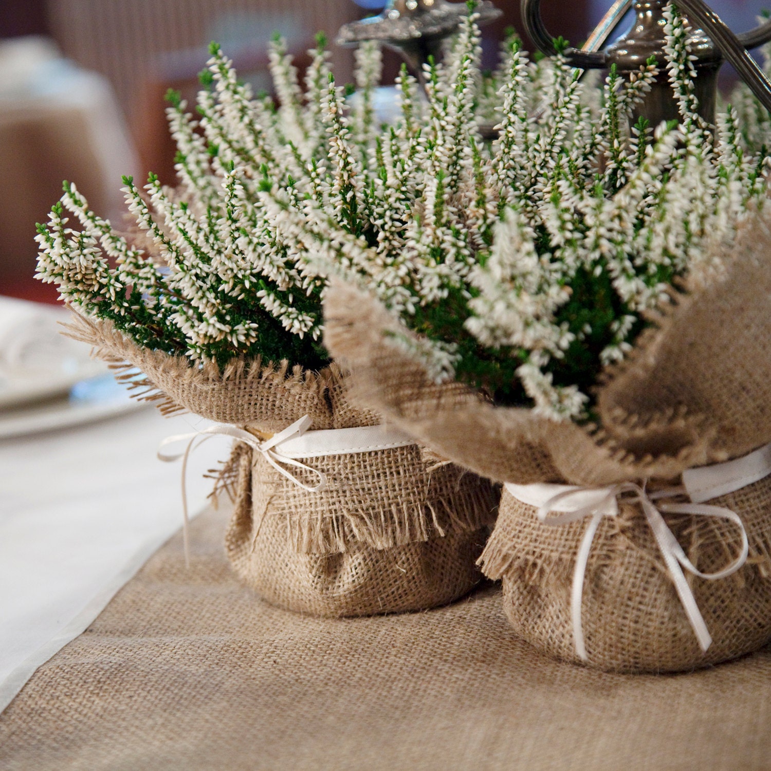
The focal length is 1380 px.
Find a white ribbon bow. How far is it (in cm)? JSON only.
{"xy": [290, 450], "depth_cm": 58.4}
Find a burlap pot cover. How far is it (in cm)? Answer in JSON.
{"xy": [337, 525], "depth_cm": 58.2}
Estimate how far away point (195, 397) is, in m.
0.559
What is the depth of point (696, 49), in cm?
55.0
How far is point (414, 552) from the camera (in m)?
0.584
